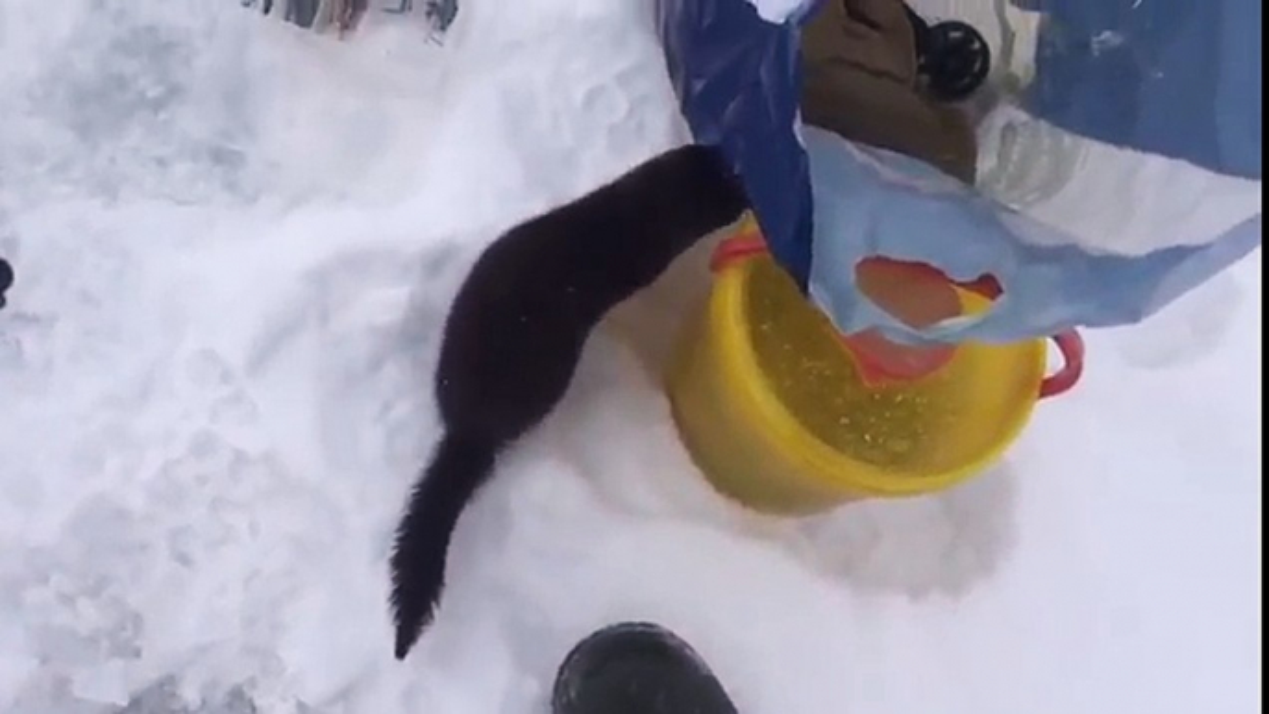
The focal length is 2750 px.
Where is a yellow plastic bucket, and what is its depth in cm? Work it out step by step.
Location: (825, 411)
Endpoints: (666, 381), (1025, 422)
Size in pixels = √((1025 - 666)² + (422 - 381)²) = 361 px
True size ≈ 27.0 cm
Distance from the camera = focal length × true size / size in pixels = 2750 × 27.0 / 361 = 205.7 cm
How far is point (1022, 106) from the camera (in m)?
2.093
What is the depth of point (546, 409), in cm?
203.7
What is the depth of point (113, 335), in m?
2.008
